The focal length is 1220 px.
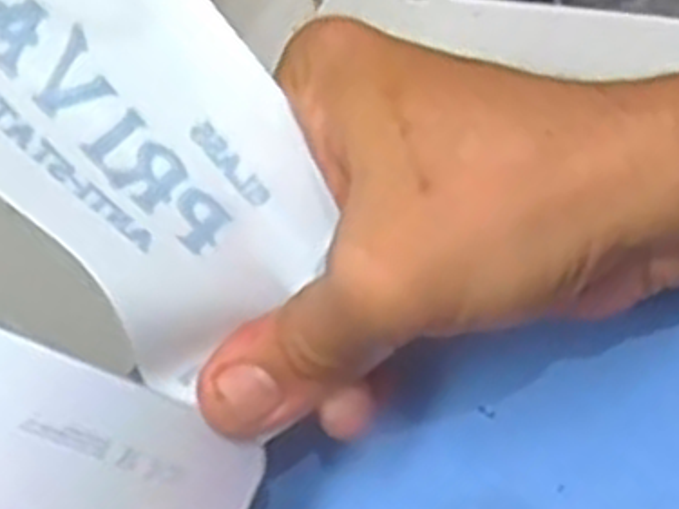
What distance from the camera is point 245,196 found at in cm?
30.8

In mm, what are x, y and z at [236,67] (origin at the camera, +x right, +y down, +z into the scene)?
(-23, -43, 301)

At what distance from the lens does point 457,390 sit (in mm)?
340

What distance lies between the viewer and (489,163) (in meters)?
0.266

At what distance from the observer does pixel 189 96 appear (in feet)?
1.000

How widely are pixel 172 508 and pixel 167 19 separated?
0.113 meters

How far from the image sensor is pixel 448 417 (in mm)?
338

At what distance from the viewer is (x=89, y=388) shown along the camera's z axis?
295 millimetres

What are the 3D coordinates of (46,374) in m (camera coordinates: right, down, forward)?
(-0.063, 0.027, 0.292)

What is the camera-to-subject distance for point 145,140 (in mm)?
303

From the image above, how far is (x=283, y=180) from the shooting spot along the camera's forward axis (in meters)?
0.306

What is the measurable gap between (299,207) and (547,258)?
0.226ft

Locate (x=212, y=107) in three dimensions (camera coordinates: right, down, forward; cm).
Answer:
(-2.8, -3.4, 30.4)

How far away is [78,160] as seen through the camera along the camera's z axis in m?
0.293
